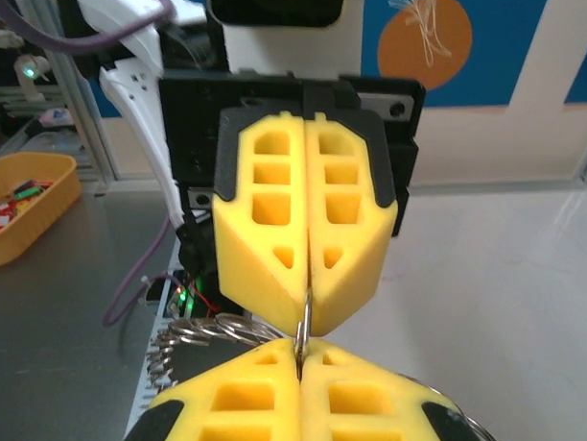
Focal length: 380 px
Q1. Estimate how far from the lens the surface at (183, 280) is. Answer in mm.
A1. ~551 millimetres.

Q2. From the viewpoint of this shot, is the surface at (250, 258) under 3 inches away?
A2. No.

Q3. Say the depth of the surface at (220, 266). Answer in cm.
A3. ~10.5 centimetres.

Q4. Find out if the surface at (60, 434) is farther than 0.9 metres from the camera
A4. No.

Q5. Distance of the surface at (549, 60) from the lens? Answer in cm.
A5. ~66.4 centimetres.

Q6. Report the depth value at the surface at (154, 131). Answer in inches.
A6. ~16.6 inches.

